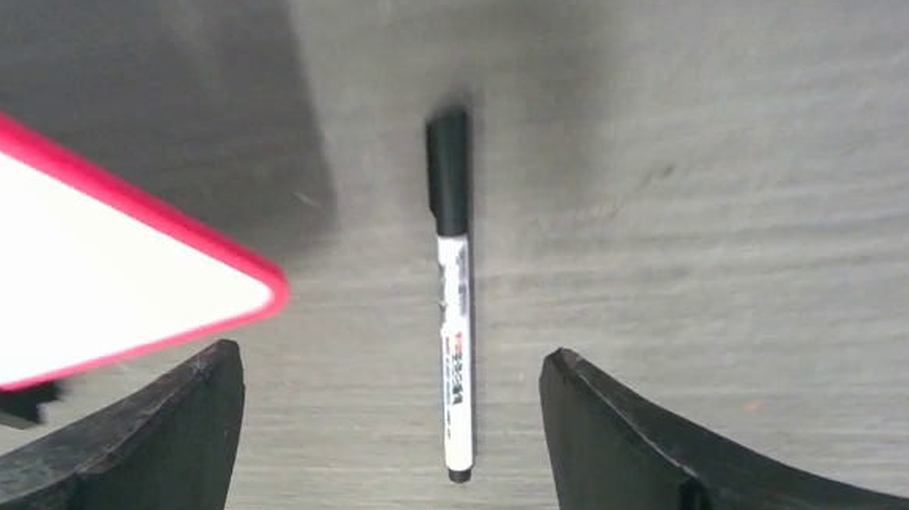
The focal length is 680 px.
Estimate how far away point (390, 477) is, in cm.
28.1
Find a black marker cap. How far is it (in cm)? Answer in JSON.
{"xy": [448, 126], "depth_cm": 21.7}
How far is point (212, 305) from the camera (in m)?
0.211
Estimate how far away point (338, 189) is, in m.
0.238
